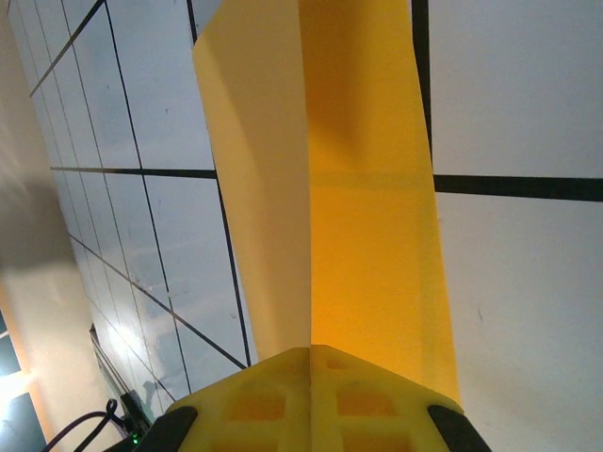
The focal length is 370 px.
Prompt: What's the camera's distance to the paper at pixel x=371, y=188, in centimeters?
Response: 9.6 centimeters

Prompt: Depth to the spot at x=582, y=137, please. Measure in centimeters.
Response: 6.2 centimeters

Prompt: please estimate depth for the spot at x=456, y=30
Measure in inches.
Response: 2.8 inches

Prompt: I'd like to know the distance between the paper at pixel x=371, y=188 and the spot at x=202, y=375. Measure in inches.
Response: 8.0 inches

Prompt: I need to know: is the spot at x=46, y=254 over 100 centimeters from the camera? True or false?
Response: False

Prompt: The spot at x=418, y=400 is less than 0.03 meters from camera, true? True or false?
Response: False

